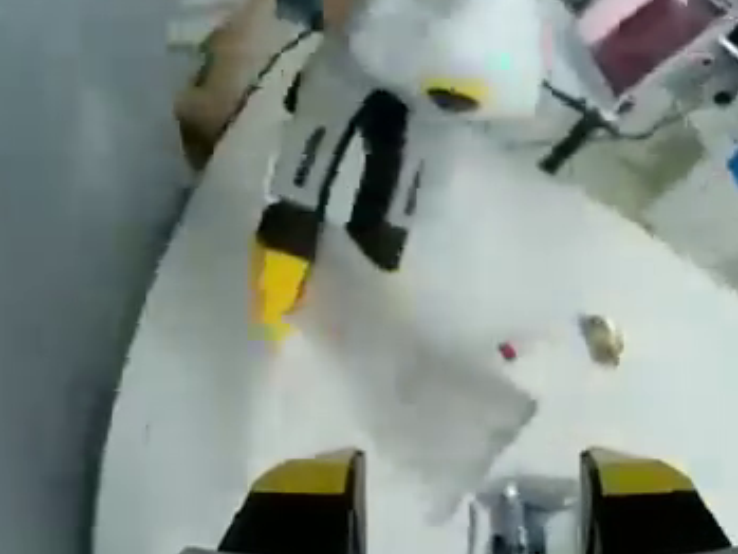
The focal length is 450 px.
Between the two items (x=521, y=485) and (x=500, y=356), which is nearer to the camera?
(x=521, y=485)

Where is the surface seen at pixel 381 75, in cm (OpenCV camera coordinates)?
(0.2, -7.6, 15.8)

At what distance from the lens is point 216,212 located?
1.041ft

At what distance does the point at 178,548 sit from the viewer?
18.6 cm

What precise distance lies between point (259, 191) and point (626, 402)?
1.323 ft

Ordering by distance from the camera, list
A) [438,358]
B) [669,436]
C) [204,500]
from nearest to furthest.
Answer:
1. [204,500]
2. [438,358]
3. [669,436]

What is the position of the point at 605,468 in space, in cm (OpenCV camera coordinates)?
(5.3, 4.6, 8.8)

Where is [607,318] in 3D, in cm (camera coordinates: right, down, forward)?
(27.5, 5.1, 46.8)

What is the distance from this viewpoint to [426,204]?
43.7cm

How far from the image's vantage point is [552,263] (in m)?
0.483

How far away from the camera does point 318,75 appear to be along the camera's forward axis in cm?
17.4

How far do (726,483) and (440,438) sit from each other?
1.357 ft

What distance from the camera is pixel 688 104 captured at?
2.639 metres

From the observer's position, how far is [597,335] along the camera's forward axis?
43.7cm

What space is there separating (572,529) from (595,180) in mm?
2761

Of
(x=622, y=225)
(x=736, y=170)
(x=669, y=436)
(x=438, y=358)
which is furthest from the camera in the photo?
(x=736, y=170)

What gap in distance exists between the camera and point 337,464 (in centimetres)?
10.5

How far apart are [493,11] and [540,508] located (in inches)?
12.22

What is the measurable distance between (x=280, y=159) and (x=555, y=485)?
29.8 centimetres

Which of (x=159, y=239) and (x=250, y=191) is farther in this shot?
(x=250, y=191)

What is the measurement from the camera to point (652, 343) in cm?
48.3

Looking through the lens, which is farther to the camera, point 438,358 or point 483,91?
point 438,358

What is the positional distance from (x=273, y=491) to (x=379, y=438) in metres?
0.195
